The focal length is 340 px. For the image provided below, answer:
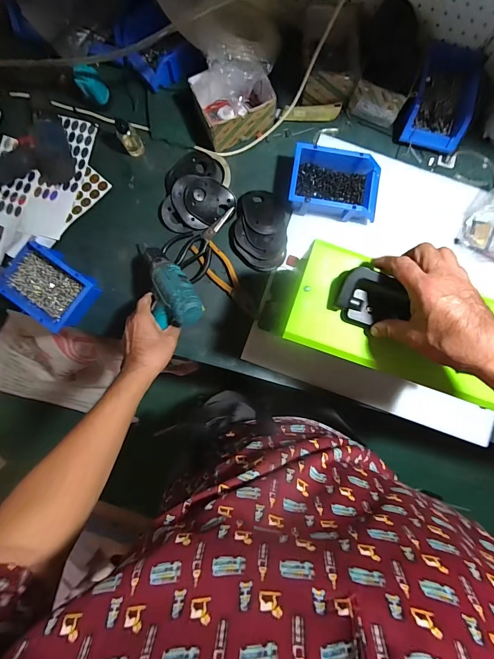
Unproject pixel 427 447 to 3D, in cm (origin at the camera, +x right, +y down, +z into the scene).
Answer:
(78.2, 50.0, 148.6)

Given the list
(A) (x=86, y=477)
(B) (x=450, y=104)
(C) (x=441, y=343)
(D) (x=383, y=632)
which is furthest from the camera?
(B) (x=450, y=104)

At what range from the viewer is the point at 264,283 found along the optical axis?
0.69 meters

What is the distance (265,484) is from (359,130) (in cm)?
71.6

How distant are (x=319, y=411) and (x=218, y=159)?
0.65 meters

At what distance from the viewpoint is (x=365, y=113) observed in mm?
667

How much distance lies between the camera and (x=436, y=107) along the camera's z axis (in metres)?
0.66

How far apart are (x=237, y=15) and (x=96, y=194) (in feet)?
1.41

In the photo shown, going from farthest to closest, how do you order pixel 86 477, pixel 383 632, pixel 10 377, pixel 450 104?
pixel 10 377 → pixel 450 104 → pixel 86 477 → pixel 383 632

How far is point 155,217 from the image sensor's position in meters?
0.70

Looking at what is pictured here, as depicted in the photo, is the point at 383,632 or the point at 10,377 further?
the point at 10,377

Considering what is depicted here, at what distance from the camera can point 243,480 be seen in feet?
1.06

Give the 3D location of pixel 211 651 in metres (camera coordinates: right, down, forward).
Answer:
(-0.018, 0.166, 0.190)

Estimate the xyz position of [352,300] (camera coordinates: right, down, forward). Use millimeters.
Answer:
(131, -38, 412)

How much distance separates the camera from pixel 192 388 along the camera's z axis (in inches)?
57.93

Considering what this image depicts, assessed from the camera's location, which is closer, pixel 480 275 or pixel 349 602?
pixel 349 602

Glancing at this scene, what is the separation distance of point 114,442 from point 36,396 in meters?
1.01

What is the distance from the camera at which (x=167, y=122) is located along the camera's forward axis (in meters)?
0.69

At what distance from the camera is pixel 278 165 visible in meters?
0.70

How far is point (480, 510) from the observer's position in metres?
1.43

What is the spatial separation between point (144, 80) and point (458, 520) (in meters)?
0.89

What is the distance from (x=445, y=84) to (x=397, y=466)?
1394 mm
